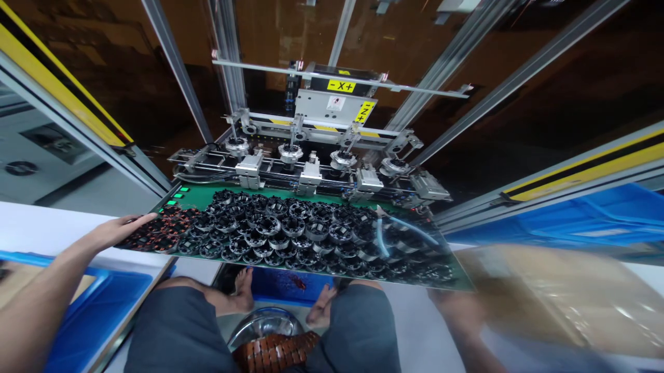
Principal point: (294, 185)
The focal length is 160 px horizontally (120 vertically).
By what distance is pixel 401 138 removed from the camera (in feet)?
1.797

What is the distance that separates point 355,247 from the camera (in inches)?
13.99

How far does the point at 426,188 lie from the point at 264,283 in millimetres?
1173

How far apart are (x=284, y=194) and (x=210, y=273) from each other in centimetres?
81.5

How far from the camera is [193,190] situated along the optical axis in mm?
556

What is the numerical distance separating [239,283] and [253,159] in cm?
85.1

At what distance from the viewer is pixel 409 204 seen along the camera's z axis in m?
0.521

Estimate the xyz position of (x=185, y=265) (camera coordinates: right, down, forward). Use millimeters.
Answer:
(-631, 612, 933)

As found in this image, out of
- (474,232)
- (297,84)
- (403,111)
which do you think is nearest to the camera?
(297,84)

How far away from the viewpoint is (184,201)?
514mm

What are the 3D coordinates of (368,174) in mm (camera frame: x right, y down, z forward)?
(221, -45, 478)

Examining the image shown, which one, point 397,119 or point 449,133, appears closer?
point 449,133

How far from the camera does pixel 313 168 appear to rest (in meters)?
0.473

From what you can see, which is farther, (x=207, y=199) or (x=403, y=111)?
(x=403, y=111)

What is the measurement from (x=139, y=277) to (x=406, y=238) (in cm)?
68.7

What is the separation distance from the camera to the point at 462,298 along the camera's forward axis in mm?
448

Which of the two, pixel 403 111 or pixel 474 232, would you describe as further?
pixel 403 111

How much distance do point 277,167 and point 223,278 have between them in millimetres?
946

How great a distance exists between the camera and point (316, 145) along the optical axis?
73.7 cm

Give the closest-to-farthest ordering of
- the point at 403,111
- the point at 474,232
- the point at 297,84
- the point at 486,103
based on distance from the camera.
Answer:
the point at 297,84 → the point at 486,103 → the point at 474,232 → the point at 403,111

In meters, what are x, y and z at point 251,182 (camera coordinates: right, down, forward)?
(-0.135, -0.017, 0.512)

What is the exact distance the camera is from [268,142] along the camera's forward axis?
1.152m

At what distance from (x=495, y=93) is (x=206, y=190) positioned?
1064 mm
